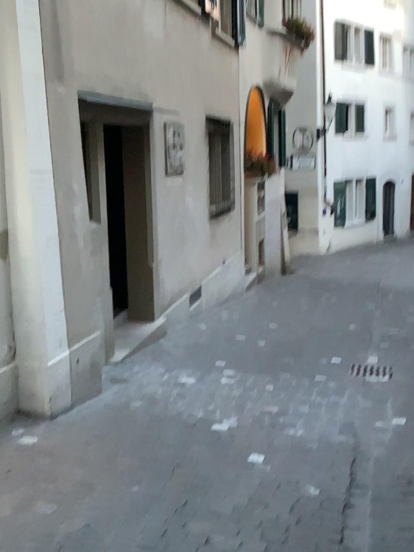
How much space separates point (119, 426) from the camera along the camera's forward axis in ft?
13.3

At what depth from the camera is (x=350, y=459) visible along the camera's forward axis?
3.68m

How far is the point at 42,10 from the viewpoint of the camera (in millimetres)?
4004

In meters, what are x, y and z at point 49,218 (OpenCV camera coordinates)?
(-0.95, -0.35, 4.11)

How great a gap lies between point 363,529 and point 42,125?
2.77 metres

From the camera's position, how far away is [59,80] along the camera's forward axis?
4.23 m

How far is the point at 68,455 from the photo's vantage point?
3.56 meters

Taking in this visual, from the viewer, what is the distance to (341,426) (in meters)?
4.20

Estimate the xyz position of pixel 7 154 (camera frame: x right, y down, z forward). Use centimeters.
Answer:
(-115, -70, 393)

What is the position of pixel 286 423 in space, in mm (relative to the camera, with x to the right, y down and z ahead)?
(491, 907, 4247)

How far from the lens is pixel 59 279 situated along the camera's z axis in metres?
4.21

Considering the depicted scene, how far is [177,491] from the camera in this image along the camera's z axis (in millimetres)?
3179

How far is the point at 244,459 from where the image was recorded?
3627mm
